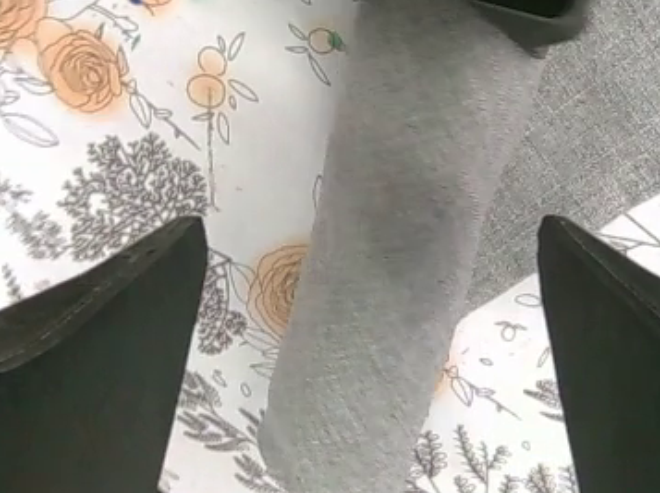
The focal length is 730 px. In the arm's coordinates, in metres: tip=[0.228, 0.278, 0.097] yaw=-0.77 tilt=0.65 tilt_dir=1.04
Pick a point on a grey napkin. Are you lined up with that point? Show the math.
Grey napkin: at (468, 137)
Where the gripper would land if lowered straight down: (398, 180)
Error right in the picture ≈ 0.018 m
Error up in the picture ≈ 0.012 m
Picture right, in the arm's axes = (cos(yaw), sin(yaw)) = (cos(-0.77), sin(-0.77)) = (0.718, -0.696)
Picture up, in the arm's axes = (-sin(yaw), cos(yaw)) = (0.696, 0.718)
Move = error right × picture right + error up × picture up = 0.018 × (0.718, -0.696) + 0.012 × (0.696, 0.718) = (0.021, -0.004) m
Goal = tip + move = (0.228, 0.278) + (0.021, -0.004) = (0.249, 0.274) m
Length of the move = √(0.021² + (-0.004)²) = 0.021 m
Lined up (within 0.02 m)? 0.021 ≥ 0.02, so no
